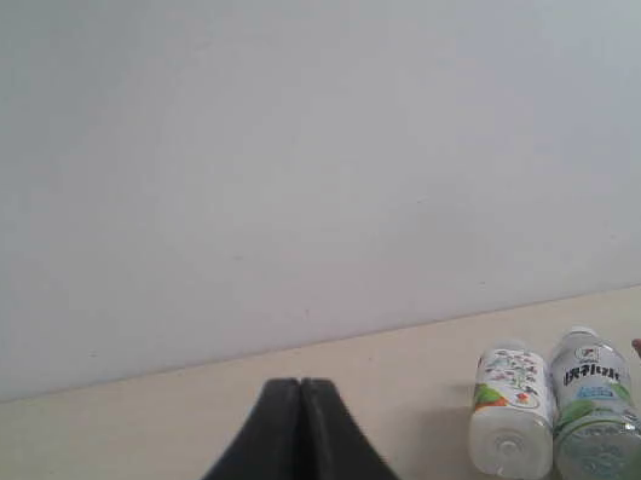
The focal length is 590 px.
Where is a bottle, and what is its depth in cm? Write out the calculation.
Location: (513, 412)
Edge pixels: (474, 410), (552, 414)
Apparent span = sqrt((552 - 474)^2 + (414 - 410)^2) = 78 px
Real span ≈ 5.9 cm
Depth = focal length * real span / apparent span = 590 * 5.9 / 78 = 44.6 cm
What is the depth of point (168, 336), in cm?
70.5
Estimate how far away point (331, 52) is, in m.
0.647
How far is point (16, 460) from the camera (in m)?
0.559
